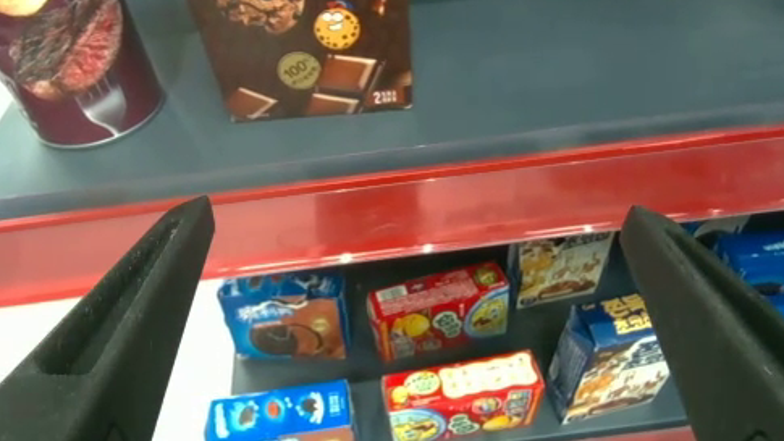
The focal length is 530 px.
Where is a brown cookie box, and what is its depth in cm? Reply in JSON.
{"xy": [298, 68], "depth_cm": 23.1}
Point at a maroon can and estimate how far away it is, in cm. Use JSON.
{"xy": [36, 2], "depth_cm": 20.3}
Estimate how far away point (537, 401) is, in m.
0.499
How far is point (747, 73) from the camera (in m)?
0.262
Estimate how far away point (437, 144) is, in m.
0.237
